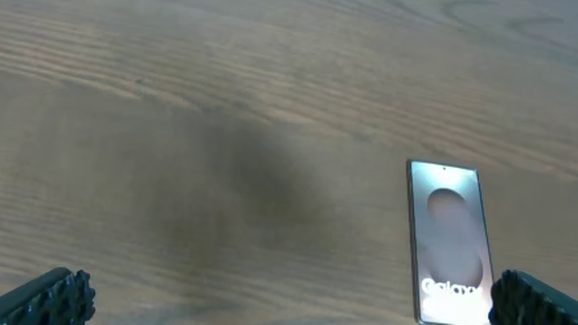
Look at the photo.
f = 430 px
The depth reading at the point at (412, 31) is 21.7 in.
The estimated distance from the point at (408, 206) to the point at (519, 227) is 4.8 in.
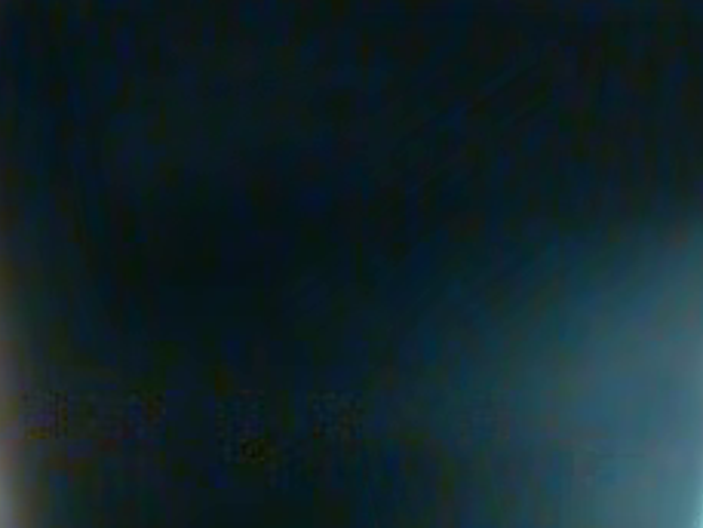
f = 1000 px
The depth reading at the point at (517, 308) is 8.4 in.
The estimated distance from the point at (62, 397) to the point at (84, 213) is 0.9 in.
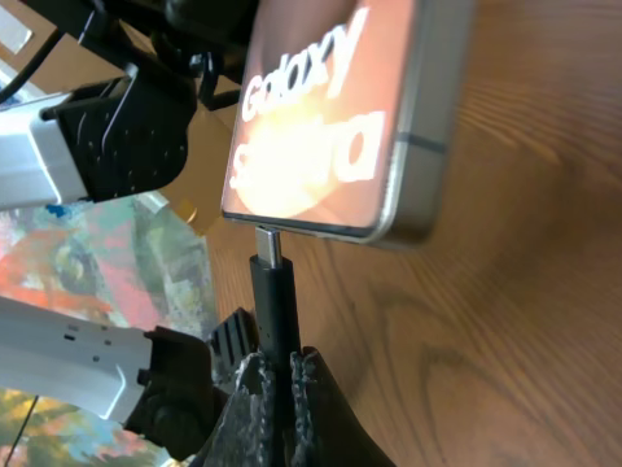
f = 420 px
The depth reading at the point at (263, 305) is 3.7 in.
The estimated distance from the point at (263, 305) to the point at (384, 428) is 12.5 in.
